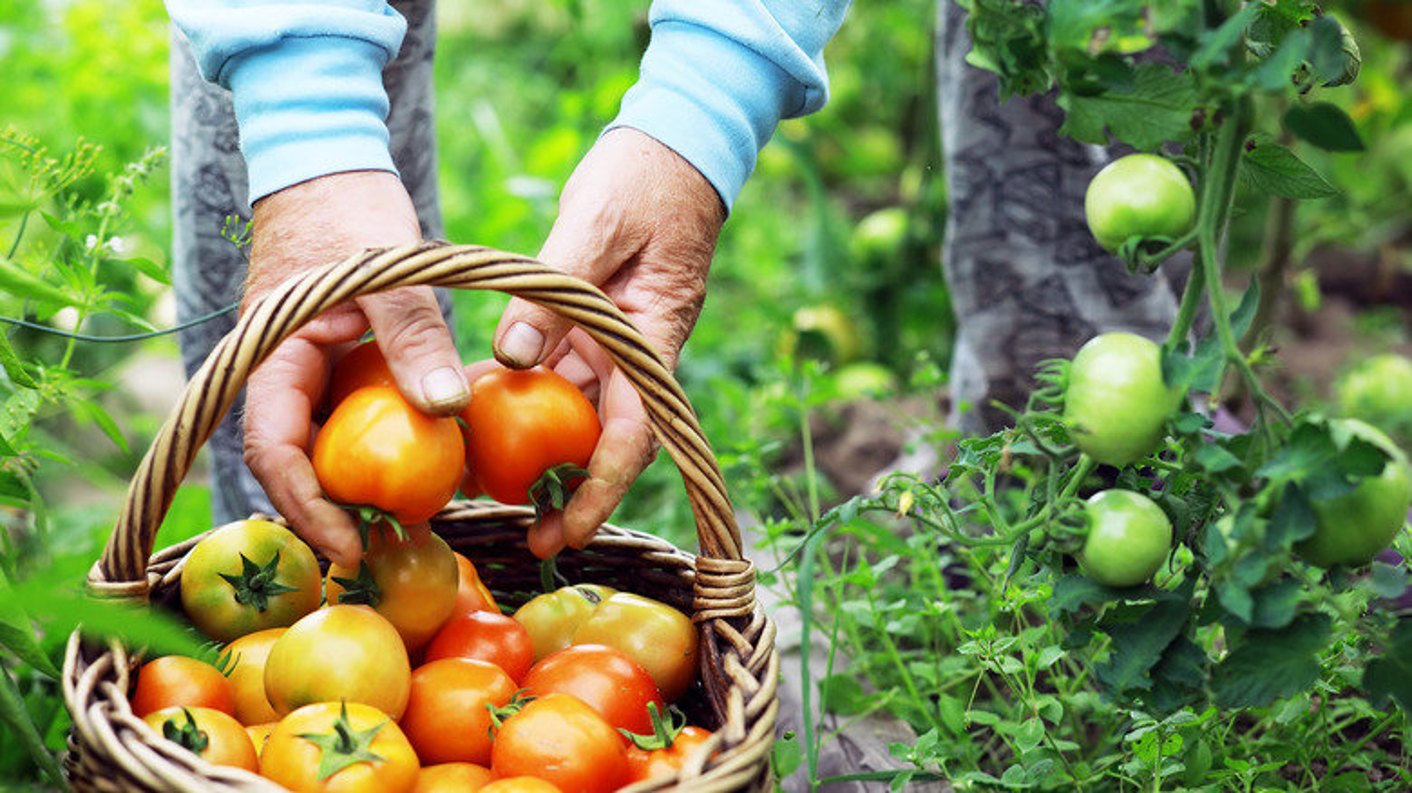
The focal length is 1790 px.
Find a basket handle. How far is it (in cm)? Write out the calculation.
Position in the image: (393, 276)
Endpoints: (171, 411), (665, 368)
Size in the image = sqrt((665 - 171)^2 + (411 - 368)^2) = 496 px
Actual size ≈ 23.3 cm
Depth = focal length * actual size / size in the image = 1790 * 23.3 / 496 = 84.1 cm
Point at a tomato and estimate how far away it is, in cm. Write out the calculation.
Position in the image: (388, 455)
Endpoints: (319, 431), (460, 478)
Size in the image = sqrt((460 - 319)^2 + (478 - 431)^2) = 149 px
Actual size ≈ 7.2 cm
Depth = focal length * actual size / size in the image = 1790 * 7.2 / 149 = 86.5 cm
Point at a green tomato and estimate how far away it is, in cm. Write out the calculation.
Position in the image: (1117, 399)
Endpoints: (1114, 464), (1121, 332)
Size in the image = sqrt((1121 - 1114)^2 + (464 - 332)^2) = 132 px
Actual size ≈ 5.8 cm
Depth = focal length * actual size / size in the image = 1790 * 5.8 / 132 = 78.7 cm
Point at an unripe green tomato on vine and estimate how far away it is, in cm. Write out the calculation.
Position in the image: (1139, 200)
Endpoints: (1085, 209), (1193, 192)
Size in the image = sqrt((1193 - 1085)^2 + (209 - 192)^2) = 109 px
Actual size ≈ 4.9 cm
Depth = focal length * actual size / size in the image = 1790 * 4.9 / 109 = 80.5 cm
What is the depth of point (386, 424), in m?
0.87
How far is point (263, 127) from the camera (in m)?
0.99
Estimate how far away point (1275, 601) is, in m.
0.78
